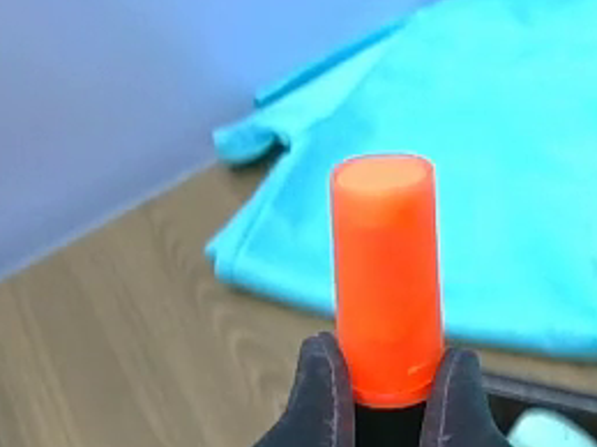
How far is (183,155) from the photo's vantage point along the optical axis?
620 millimetres

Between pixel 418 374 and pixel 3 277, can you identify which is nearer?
pixel 418 374

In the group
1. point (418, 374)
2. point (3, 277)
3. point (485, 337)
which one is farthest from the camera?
point (3, 277)

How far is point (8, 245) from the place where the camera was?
0.602 m

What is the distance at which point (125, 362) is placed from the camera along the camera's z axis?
0.483 metres

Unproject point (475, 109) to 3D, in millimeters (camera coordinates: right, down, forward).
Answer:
(104, -66, 521)

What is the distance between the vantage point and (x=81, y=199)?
606mm

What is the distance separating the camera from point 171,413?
0.449 meters

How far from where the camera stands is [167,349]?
480 mm

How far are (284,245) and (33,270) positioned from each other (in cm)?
16.5

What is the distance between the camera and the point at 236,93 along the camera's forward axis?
2.007ft

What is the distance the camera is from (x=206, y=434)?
0.433 meters

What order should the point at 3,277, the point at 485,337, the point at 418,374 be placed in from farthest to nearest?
the point at 3,277
the point at 485,337
the point at 418,374

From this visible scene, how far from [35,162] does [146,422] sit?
8.00 inches

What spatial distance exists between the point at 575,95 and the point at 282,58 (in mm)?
205

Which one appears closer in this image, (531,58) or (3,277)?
(531,58)

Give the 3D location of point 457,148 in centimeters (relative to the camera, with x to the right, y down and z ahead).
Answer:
(9.0, -4.2, 50.6)

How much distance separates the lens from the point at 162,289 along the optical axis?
51.3 centimetres

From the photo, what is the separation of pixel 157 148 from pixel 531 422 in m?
0.435

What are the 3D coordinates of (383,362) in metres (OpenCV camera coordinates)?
(0.012, 0.019, 0.125)

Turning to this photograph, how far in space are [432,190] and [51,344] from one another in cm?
42.1

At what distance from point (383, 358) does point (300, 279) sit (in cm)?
34.2

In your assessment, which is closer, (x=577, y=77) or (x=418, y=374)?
(x=418, y=374)
